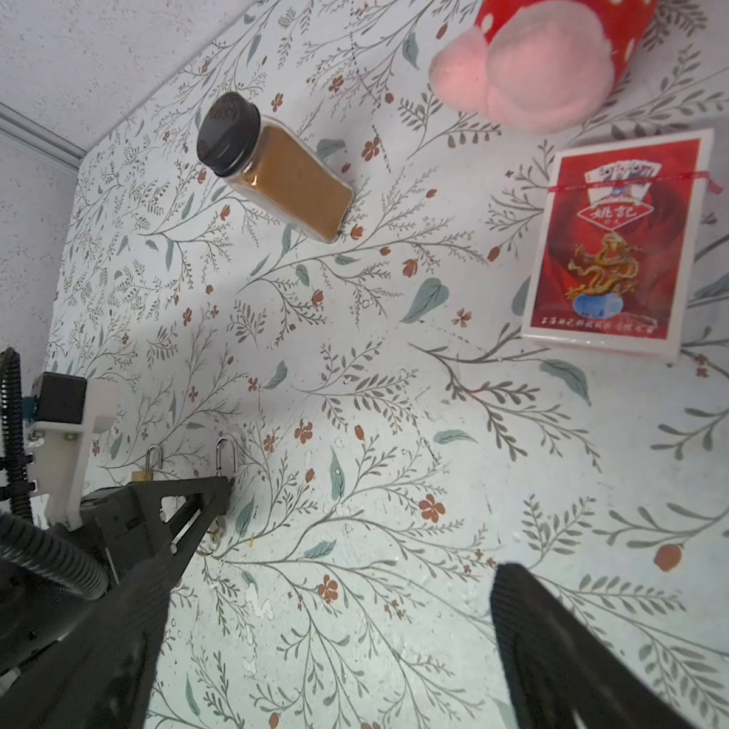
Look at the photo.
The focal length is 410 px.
### Is the spice jar's width bigger than 20 mm? Answer yes or no.
Yes

### Along its longest axis, how long is the spice jar? Use millimeters.
Estimated 107 mm.

